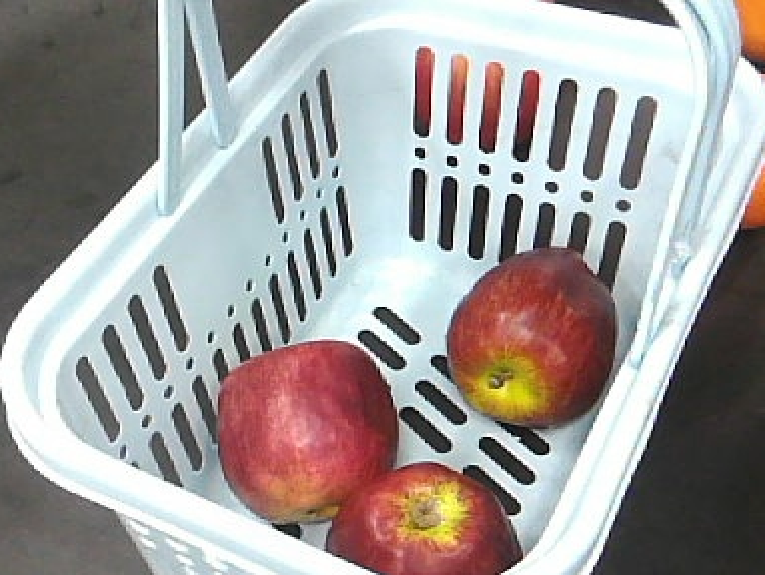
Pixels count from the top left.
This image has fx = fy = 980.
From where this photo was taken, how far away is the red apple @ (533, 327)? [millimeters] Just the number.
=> 408
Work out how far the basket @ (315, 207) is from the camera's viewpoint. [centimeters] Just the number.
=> 45.2
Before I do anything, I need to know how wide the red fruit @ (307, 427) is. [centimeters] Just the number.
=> 7.3
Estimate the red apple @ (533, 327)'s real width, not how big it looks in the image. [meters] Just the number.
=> 0.070
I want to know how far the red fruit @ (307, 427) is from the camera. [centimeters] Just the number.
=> 39.1
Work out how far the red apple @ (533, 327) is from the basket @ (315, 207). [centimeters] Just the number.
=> 11.6
